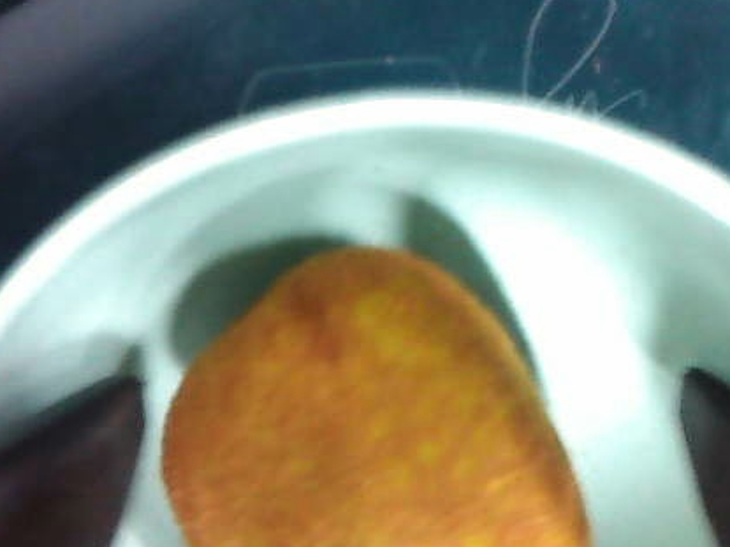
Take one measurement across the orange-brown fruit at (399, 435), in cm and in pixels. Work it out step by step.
True span ≈ 5.7 cm
Edge pixels: (164, 435), (556, 435)
Span in pixels = 556 - 164 = 392 px
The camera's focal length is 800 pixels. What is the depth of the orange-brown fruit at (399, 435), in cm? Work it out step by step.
Distance = focal length * true span / span in pixels = 800 * 5.7 / 392 = 11.6 cm
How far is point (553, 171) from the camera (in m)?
0.130
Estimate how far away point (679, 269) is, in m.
0.127
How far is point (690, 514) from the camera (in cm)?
14.4
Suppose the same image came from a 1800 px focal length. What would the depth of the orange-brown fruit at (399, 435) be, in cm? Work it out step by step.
Distance = focal length * true span / span in pixels = 1800 * 5.7 / 392 = 26.2 cm
